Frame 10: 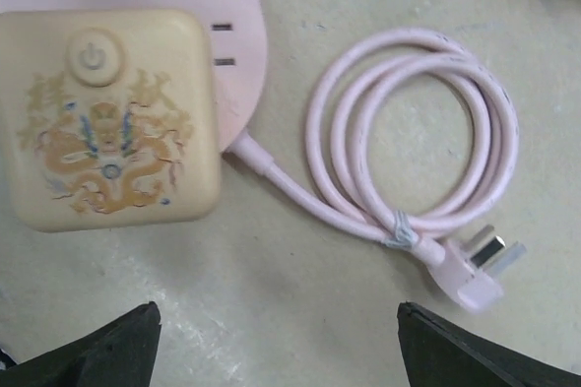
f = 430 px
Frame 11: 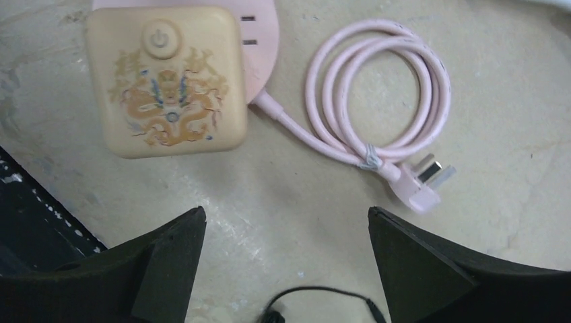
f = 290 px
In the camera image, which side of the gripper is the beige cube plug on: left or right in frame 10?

Left

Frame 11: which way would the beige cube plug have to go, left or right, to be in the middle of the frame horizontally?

Right

